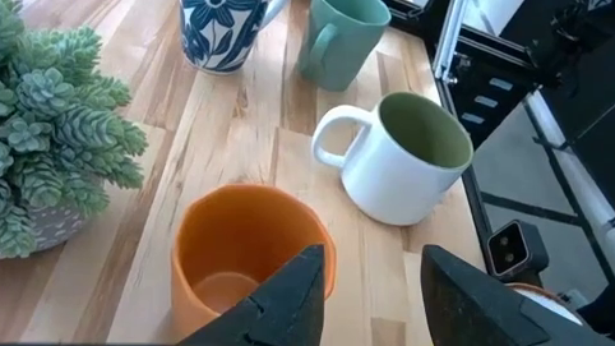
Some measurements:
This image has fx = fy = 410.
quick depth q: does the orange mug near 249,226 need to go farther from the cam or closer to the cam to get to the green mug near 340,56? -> Farther.
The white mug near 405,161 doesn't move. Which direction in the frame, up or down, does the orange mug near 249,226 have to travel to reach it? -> Up.
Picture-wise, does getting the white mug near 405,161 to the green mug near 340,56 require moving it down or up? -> Up.
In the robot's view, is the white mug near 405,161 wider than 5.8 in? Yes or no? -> No.
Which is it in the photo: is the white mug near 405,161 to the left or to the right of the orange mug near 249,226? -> Right.
